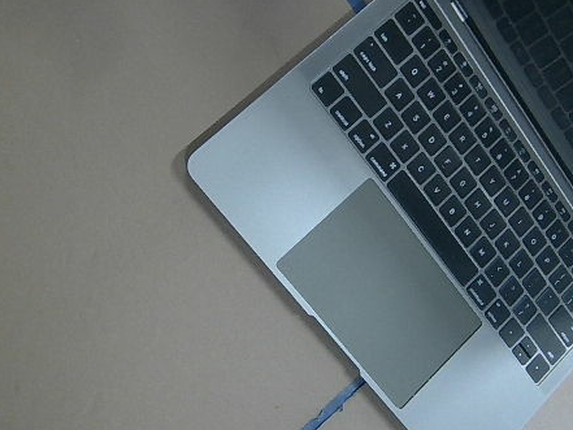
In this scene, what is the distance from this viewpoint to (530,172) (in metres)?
0.43

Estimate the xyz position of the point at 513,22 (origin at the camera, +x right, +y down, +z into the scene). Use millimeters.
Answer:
(157, -133, 413)

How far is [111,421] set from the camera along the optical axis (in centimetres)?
36.0

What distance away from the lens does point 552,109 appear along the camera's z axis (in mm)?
427

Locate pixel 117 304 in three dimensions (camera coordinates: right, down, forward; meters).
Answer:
(-0.099, 0.053, 0.357)

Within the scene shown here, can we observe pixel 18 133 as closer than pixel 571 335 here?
Yes

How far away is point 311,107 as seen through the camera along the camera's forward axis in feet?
1.25

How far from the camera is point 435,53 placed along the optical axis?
15.92 inches

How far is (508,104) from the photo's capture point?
423mm

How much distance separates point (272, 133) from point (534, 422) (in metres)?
0.30

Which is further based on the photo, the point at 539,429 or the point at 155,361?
the point at 539,429

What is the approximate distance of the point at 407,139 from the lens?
401 mm

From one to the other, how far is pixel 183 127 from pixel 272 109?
5.6cm

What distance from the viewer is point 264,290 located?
15.09 inches

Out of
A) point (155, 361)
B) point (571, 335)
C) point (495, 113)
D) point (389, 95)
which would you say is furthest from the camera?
point (571, 335)

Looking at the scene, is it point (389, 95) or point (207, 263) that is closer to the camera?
point (207, 263)

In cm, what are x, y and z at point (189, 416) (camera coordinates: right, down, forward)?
(-6.0, 12.4, 37.4)

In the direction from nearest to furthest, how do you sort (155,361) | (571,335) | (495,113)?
(155,361) < (495,113) < (571,335)

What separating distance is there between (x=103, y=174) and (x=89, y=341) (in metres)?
0.10

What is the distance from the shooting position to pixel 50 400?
0.35 m

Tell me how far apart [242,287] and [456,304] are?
15.3cm

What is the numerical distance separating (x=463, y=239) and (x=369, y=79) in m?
0.13

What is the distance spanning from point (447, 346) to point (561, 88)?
0.20 m
